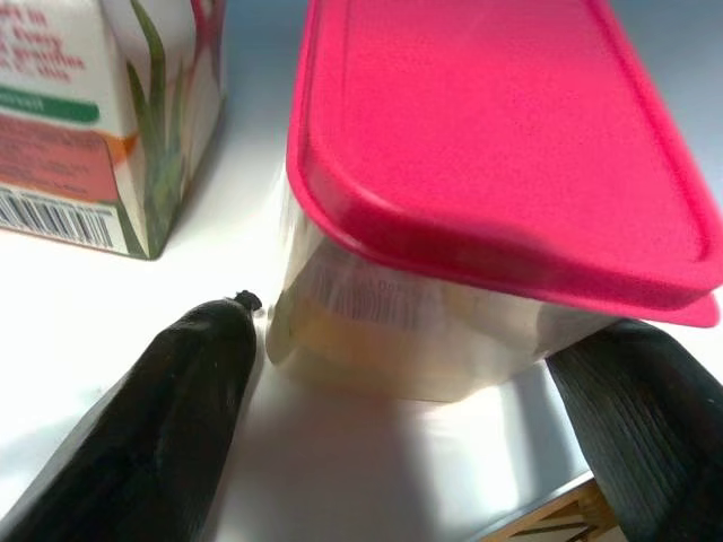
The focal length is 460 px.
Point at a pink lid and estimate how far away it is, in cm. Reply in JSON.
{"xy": [490, 146], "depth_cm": 6.4}
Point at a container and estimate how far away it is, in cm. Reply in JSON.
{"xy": [111, 85], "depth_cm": 7.2}
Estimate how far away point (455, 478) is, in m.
0.099
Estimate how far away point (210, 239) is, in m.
0.119
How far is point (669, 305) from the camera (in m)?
0.058
